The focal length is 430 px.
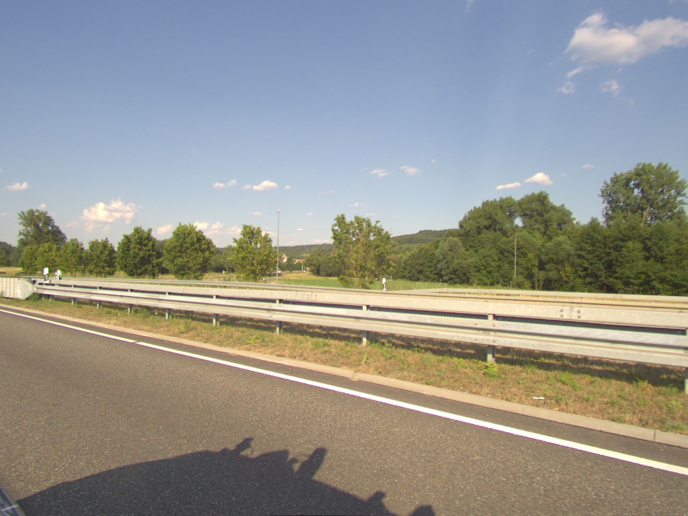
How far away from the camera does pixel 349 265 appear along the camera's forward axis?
41.4 m

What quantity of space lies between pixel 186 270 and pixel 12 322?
4674cm

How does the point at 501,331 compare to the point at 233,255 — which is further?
the point at 233,255

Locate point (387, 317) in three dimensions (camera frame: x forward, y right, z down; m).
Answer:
(6.66, 0.66, 0.88)

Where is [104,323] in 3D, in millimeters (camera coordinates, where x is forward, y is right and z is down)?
(11557, -6692, 1780)

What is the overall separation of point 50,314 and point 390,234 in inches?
1171

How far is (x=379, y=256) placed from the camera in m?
37.9

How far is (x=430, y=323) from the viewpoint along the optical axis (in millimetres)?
6719

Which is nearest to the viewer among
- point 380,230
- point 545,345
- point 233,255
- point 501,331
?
point 545,345

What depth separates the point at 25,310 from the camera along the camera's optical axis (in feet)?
47.5

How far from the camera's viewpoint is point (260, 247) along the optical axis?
51.2 metres

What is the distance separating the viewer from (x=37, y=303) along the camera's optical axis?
53.3ft

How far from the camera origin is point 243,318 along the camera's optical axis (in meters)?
8.37

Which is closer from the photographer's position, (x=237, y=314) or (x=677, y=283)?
(x=237, y=314)

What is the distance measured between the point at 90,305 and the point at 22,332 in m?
2.16

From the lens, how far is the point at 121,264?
66.9m

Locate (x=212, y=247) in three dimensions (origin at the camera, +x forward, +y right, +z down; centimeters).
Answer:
(6235, -1946, -153)

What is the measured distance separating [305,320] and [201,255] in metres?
55.6

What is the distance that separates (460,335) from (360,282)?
118 ft

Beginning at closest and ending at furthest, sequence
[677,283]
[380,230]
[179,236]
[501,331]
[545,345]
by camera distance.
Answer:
[545,345], [501,331], [380,230], [179,236], [677,283]

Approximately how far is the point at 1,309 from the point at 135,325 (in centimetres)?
863

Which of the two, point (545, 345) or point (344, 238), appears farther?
point (344, 238)

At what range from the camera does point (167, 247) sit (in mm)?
58337
